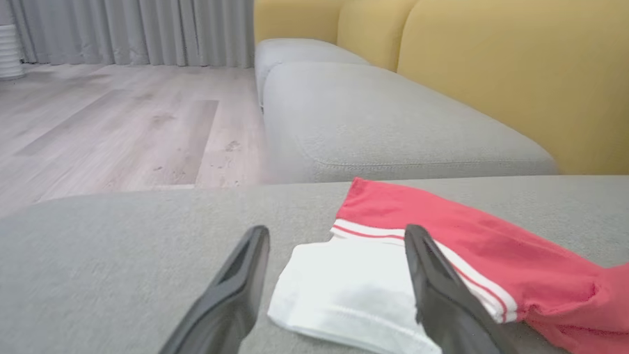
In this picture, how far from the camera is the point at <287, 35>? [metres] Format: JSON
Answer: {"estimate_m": 2.72}
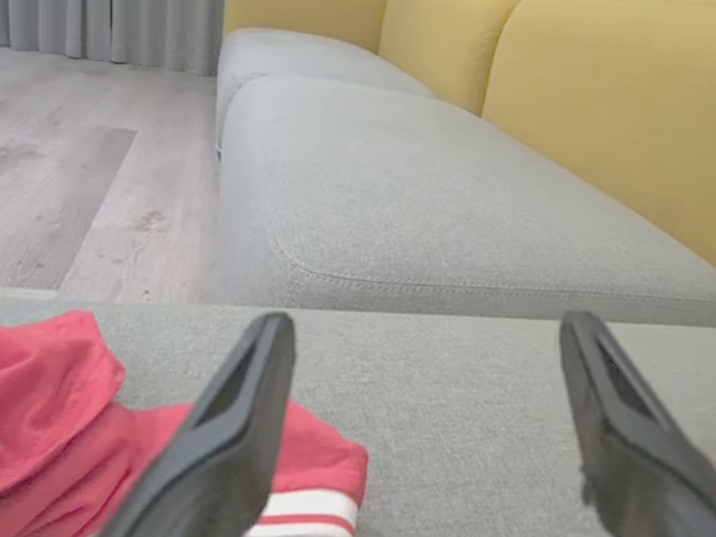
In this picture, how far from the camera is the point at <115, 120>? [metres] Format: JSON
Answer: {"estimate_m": 2.36}
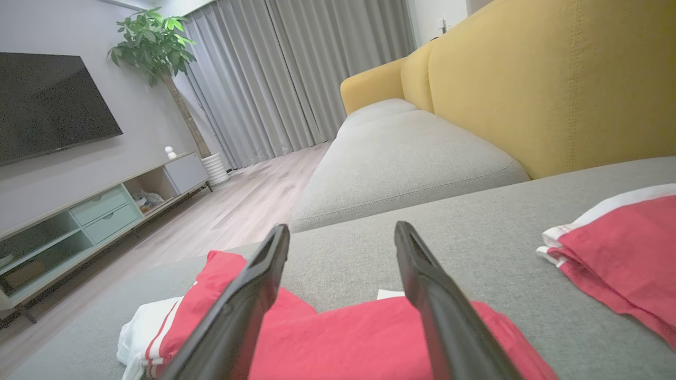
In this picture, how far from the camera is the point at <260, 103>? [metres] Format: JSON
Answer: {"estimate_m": 3.62}
